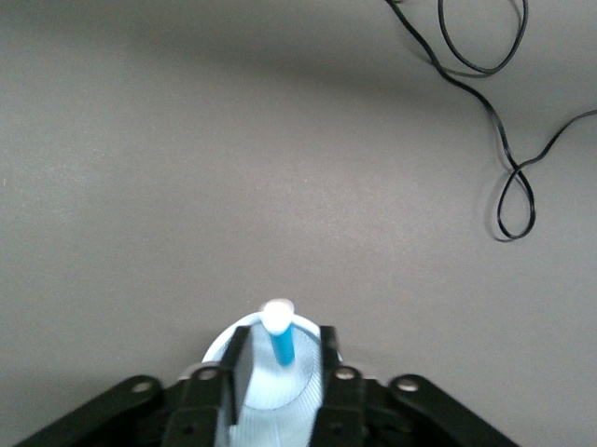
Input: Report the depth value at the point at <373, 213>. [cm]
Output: 33.8 cm
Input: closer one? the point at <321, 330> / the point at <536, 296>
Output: The point at <321, 330>
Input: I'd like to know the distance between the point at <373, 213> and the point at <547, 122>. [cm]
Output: 22.2 cm
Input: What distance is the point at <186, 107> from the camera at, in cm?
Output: 33.5 cm
